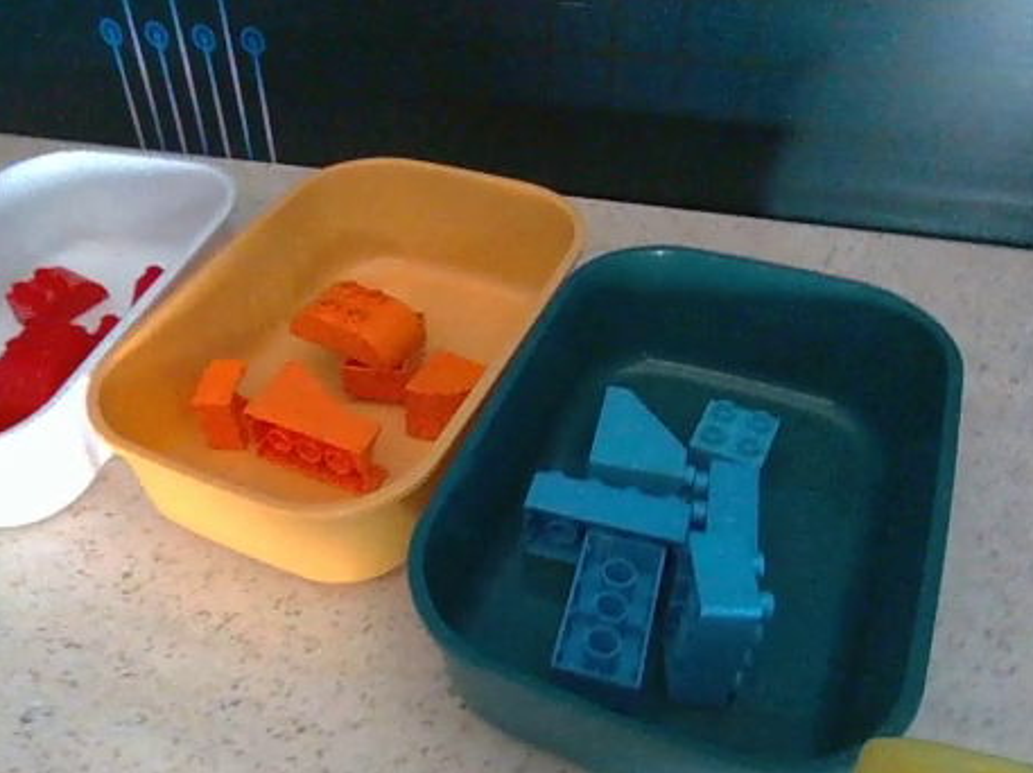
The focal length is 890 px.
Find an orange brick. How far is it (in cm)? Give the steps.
Pixel: (446, 380)
Opposite edges: (407, 432), (462, 355)
Apparent span = √((462 - 407)² + (432 - 355)²) = 95 px
True span ≈ 4.5 cm
Distance from the camera = focal length × true span / apparent span = 890 × 4.5 / 95 = 42.2 cm
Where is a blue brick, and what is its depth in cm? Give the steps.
Pixel: (606, 624)
Opposite edges: (570, 597), (651, 618)
Apparent span = √((651 - 570)² + (618 - 597)²) = 84 px
True span ≈ 3.1 cm
Distance from the camera = focal length × true span / apparent span = 890 × 3.1 / 84 = 32.8 cm
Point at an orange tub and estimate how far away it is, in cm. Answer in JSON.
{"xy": [475, 247], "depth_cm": 48.9}
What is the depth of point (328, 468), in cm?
40.9
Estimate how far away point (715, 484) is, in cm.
35.5
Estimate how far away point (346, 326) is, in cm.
42.2
